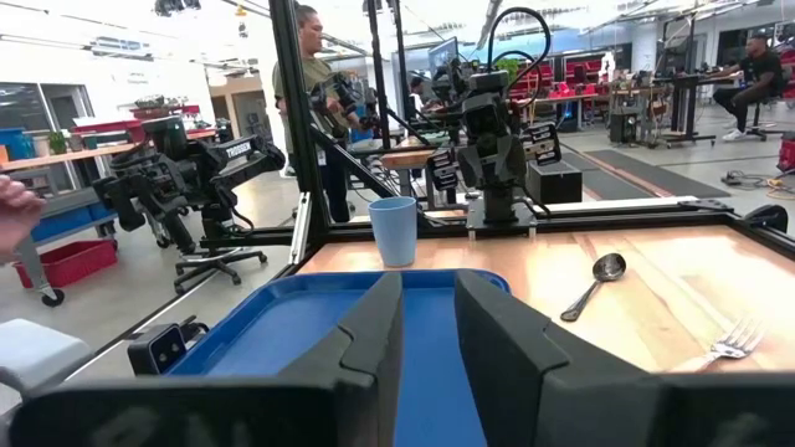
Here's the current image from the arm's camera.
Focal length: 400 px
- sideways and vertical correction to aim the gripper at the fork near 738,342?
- Right: 308 mm; down: 179 mm.
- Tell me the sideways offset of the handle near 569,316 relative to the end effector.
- Right: 183 mm.
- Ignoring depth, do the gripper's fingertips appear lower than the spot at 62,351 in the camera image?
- No.
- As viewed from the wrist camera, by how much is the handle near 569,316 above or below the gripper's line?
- Down: 200 mm.
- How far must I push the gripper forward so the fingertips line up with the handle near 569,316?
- Approx. 290 mm.
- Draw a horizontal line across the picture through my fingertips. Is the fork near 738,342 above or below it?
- Below.
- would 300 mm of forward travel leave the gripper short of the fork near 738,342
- No.
